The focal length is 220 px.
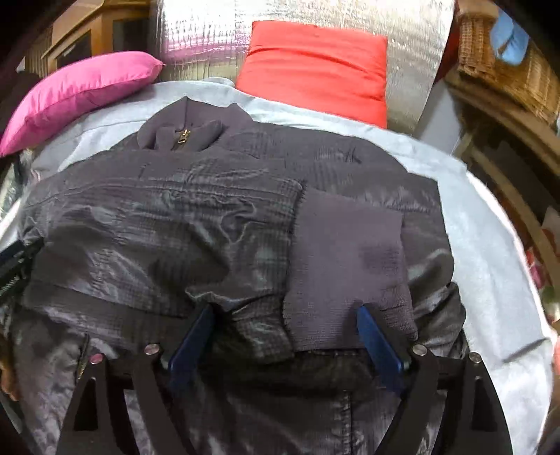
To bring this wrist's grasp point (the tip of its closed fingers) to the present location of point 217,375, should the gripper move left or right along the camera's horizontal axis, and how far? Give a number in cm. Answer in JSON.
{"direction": "left", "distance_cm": 3.4}

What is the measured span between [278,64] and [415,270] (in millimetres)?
532

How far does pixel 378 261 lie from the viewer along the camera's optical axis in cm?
12.1

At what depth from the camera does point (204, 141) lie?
0.213m

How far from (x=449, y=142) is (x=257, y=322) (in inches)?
37.12

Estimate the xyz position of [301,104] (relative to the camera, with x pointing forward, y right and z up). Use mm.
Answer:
(387, 39, 300)

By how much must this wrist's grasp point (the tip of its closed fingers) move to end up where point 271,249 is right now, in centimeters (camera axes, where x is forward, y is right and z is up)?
(-1.3, -0.7, 3.5)

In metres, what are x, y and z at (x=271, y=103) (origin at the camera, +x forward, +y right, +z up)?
(0.330, -0.022, 0.259)

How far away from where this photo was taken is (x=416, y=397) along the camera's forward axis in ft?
0.147

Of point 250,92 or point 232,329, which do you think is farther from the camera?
point 250,92

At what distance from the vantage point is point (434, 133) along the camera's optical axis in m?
0.589

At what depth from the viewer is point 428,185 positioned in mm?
179

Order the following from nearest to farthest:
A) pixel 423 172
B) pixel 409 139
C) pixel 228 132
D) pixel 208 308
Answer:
1. pixel 208 308
2. pixel 228 132
3. pixel 423 172
4. pixel 409 139

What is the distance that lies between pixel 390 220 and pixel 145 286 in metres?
0.161

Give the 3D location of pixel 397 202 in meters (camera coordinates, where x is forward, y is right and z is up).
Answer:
(0.166, 0.100, 0.038)

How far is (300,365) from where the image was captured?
0.097 meters

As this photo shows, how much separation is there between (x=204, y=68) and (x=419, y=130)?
0.800 metres

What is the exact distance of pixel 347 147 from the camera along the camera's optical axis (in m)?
0.213

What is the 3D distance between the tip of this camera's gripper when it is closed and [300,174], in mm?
108

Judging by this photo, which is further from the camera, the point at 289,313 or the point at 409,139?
the point at 409,139

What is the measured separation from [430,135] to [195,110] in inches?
31.73

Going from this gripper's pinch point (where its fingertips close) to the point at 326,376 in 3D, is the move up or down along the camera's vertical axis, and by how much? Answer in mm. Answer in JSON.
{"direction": "down", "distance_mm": 30}

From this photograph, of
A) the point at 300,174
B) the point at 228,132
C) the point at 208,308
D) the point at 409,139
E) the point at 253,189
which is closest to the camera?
the point at 208,308

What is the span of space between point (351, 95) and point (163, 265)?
1.667ft

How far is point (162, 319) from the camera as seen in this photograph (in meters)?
0.100

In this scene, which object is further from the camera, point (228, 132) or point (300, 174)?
point (228, 132)

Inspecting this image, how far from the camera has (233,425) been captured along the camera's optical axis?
75 millimetres
